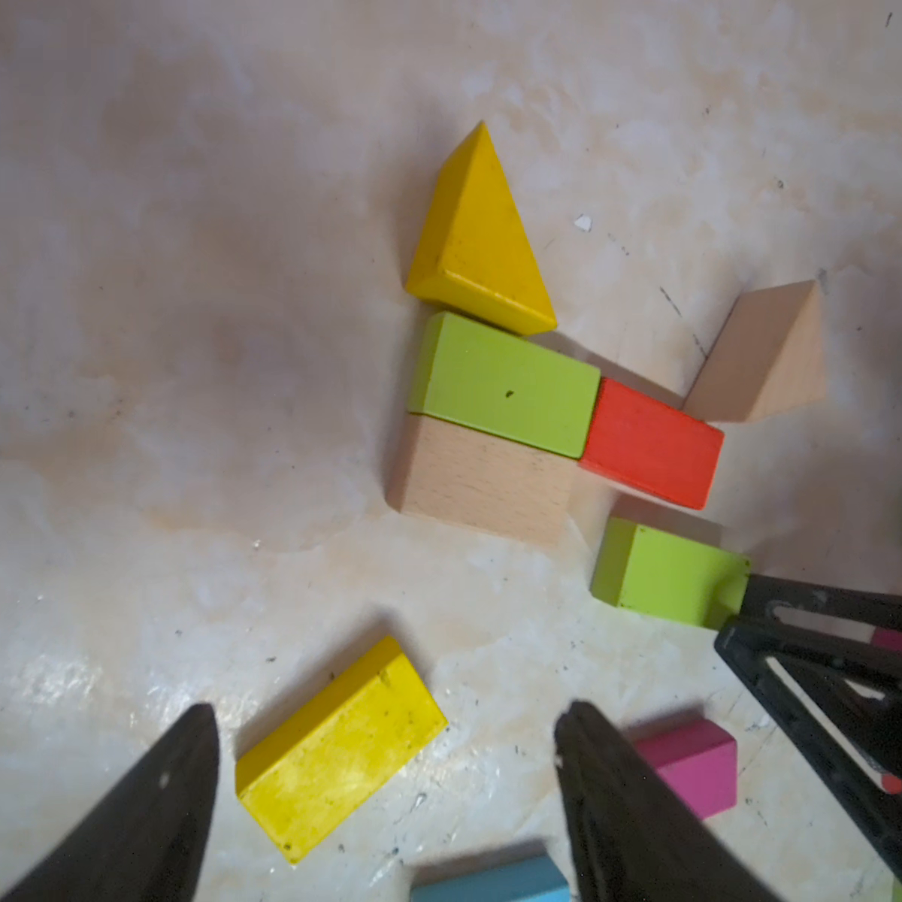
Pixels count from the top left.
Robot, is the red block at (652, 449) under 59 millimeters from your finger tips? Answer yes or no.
no

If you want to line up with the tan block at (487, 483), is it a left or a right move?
right

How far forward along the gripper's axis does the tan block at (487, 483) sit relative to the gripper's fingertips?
~8 centimeters

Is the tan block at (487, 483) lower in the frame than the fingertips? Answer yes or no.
no

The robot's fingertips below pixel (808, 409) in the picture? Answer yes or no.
yes

